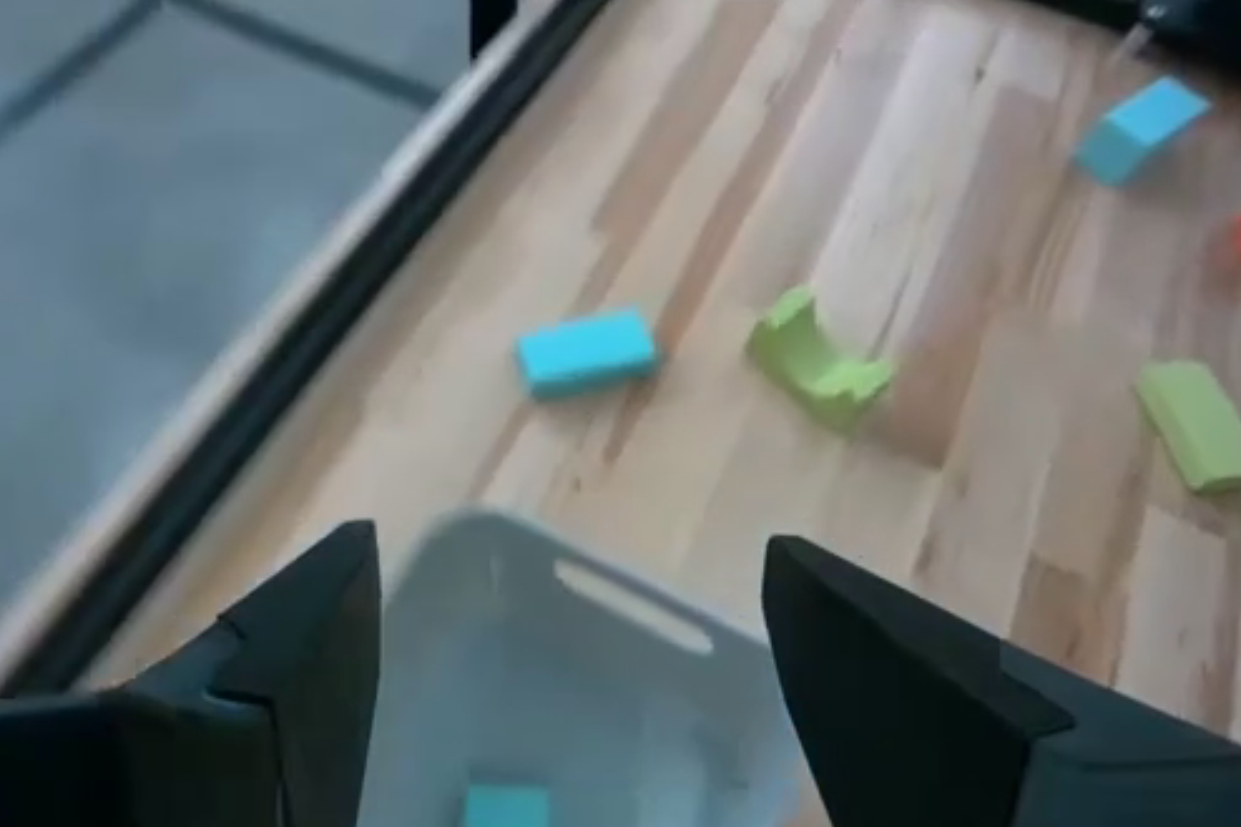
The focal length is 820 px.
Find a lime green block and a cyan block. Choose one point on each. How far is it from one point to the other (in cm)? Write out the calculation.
Lime green block: pixel (1222, 463), depth: about 36.3 cm
Cyan block: pixel (584, 353), depth: about 37.5 cm
Gap across the image: about 29.2 cm
Depth gap = 37.5 - 36.3 = 1.2 cm
Straight-line distance = sqrt(gap across the image^2 + depth gap^2) = sqrt(29.2^2 + 1.2^2) = 29.2 cm
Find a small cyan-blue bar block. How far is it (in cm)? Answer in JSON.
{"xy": [496, 805], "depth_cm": 28.2}
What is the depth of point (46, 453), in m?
1.297
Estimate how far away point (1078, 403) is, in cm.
39.2
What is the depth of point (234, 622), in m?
0.075
